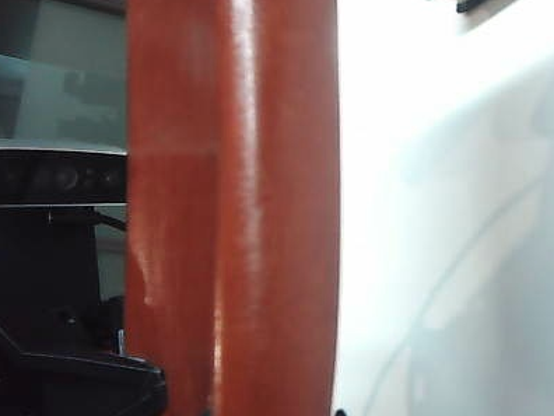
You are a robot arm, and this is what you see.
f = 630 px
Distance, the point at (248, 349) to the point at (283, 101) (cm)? That's roughly 3.3 centimetres.
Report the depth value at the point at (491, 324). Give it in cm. Looks like 26.6 centimetres.
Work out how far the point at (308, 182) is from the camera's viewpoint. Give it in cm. That's 8.7 centimetres.
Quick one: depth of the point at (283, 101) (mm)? Depth: 86 millimetres.
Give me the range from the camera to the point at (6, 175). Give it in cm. Its depth is about 22.1 centimetres.
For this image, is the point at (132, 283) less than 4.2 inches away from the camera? No.
